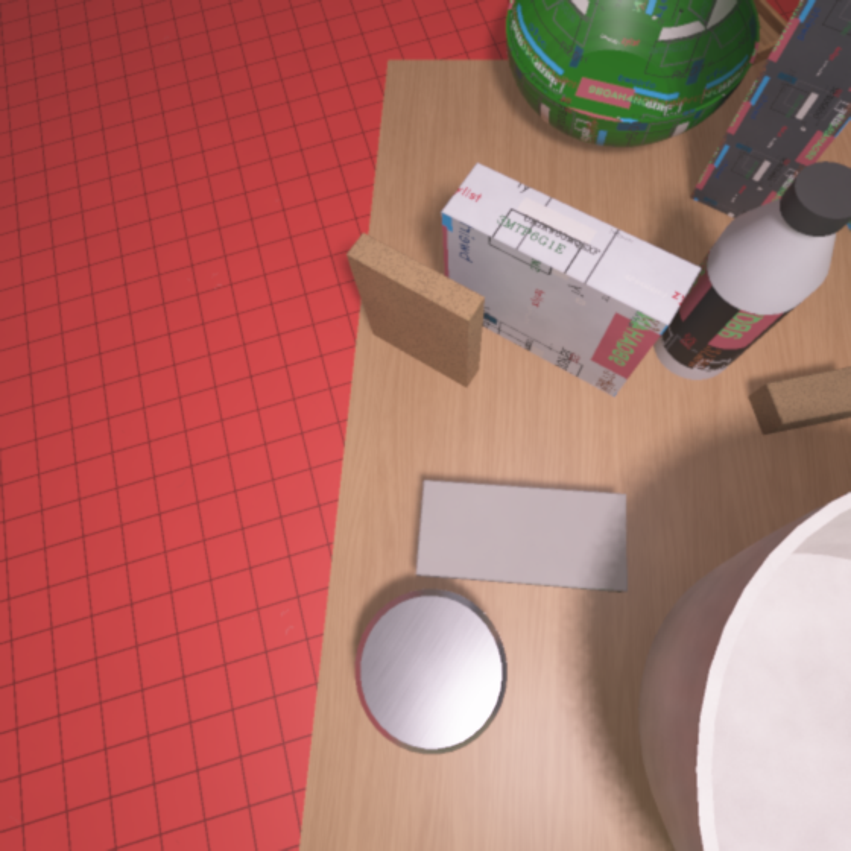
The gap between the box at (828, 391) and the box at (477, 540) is 11 cm.
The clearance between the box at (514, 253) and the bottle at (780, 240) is 1 cm.
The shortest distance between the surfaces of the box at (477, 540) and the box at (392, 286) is 7 cm.
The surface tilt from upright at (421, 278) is 90 degrees.
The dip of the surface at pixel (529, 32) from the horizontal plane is 52 degrees.
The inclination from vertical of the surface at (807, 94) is 0 degrees.
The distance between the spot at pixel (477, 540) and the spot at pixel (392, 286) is 16 cm.
